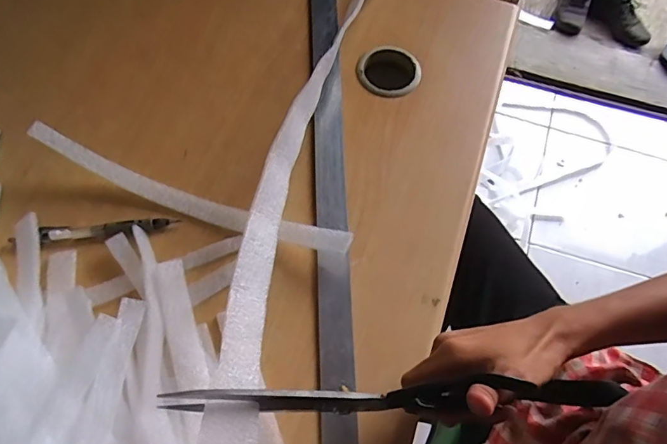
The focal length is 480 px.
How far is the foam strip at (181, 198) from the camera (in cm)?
42.6
